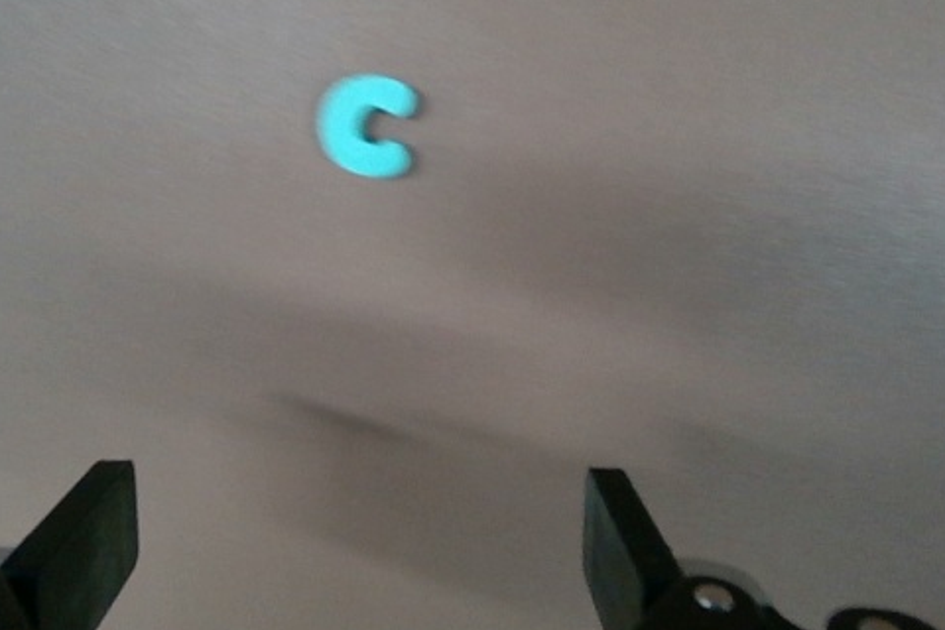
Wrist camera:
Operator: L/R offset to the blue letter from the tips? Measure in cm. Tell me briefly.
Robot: Close to 0.3 centimetres to the left.
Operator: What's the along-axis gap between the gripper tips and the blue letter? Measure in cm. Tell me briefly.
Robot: Still 2.9 centimetres.
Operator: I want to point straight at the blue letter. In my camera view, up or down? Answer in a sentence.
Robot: Go up to aim at the blue letter.
